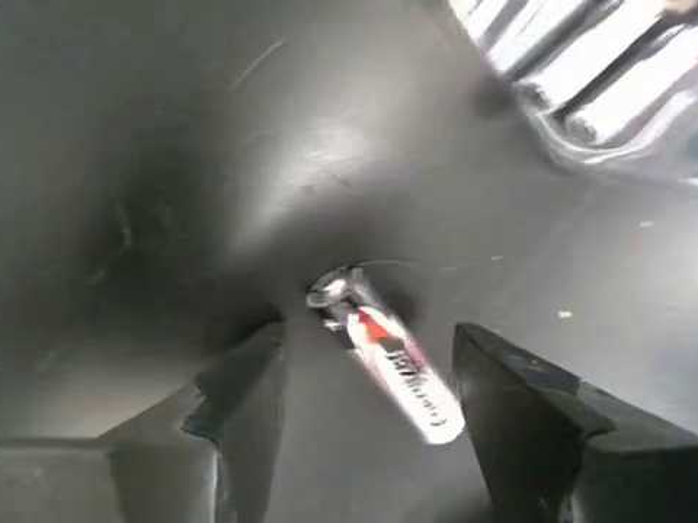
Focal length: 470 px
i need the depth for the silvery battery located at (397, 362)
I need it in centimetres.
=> 11.9 centimetres
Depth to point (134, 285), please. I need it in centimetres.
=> 10.0 centimetres
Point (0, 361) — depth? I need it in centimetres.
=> 9.3 centimetres
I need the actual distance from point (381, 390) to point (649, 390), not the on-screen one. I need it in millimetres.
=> 102 millimetres
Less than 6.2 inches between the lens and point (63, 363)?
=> yes
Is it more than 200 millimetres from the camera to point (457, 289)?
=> no
